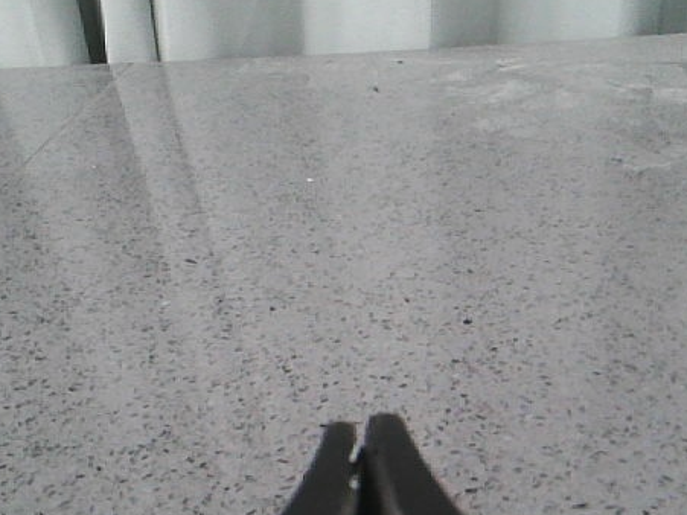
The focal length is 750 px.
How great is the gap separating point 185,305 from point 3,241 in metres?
0.117

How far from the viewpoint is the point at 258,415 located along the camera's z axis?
235 millimetres

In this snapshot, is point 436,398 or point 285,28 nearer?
point 436,398

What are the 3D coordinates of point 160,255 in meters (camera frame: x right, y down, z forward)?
(-0.081, -0.001, 0.334)

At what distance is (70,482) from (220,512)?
0.153 ft

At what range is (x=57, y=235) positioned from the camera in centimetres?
35.8

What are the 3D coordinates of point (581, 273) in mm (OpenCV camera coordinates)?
(95, 6, 298)

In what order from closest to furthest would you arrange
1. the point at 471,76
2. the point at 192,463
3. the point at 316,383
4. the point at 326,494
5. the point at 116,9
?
the point at 326,494, the point at 192,463, the point at 316,383, the point at 471,76, the point at 116,9

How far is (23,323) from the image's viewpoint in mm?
291

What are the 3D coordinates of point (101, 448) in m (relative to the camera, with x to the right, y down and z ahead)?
(-0.072, 0.057, 0.227)

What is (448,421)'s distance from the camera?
8.92 inches

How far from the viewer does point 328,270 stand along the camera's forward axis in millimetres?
312

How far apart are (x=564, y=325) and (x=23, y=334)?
0.654 feet

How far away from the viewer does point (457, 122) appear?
0.465 metres

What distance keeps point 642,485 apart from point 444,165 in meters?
0.237

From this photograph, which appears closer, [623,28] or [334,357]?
[334,357]

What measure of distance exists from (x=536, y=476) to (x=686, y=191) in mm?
210

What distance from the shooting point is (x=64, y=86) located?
23.24 inches

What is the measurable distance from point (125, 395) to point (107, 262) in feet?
0.324

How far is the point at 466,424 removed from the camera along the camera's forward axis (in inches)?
8.84

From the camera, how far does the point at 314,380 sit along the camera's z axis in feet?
0.814

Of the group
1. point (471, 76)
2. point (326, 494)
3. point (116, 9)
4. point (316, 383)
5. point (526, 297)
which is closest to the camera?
point (326, 494)

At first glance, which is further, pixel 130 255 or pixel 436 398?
pixel 130 255
